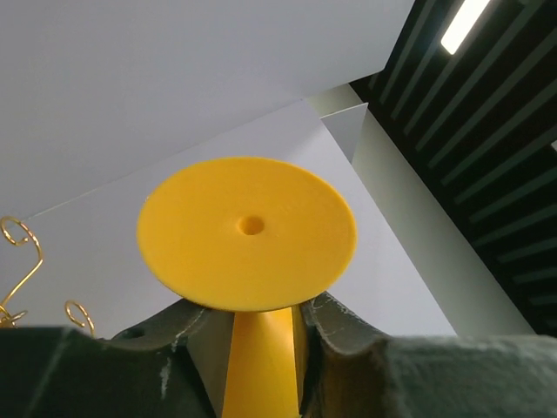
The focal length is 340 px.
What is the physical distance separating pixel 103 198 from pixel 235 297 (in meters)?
0.88

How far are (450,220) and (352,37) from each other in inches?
71.48

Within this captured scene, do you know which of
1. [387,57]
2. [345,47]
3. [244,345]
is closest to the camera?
[244,345]

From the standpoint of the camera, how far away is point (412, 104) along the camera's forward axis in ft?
7.52

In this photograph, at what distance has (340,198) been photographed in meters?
0.11

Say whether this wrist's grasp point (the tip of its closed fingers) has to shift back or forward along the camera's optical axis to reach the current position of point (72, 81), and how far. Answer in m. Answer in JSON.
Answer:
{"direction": "forward", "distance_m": 0.435}

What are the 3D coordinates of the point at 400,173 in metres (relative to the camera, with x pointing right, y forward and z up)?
(0.836, 2.396, 0.271)

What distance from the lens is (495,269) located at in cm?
220.3

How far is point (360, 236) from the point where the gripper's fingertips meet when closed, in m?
0.72

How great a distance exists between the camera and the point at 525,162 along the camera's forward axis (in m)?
1.77

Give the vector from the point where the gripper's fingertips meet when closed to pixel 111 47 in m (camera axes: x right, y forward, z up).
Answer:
(-0.282, 0.420, 0.304)

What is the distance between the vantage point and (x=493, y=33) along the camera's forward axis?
5.469 feet

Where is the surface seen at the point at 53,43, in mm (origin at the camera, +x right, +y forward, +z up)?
(-355, 518, 260)

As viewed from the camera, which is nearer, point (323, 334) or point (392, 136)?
point (323, 334)

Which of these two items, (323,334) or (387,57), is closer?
(323,334)

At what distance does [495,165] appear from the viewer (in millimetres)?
1923

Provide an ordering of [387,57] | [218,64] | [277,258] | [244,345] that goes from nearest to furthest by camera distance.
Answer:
[277,258]
[244,345]
[218,64]
[387,57]

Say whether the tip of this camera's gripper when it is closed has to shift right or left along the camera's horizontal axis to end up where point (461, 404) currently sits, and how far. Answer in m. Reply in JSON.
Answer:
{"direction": "right", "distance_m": 0.024}

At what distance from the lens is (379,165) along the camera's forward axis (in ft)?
7.89

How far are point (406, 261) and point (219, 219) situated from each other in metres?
0.79

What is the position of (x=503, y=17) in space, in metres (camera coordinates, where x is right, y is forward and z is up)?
(1.054, 1.599, 0.926)

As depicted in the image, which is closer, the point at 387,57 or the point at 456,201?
the point at 387,57

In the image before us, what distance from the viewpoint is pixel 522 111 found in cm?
167.0

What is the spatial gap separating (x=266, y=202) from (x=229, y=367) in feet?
0.19

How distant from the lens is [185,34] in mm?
615

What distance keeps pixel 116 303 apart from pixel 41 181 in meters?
0.31
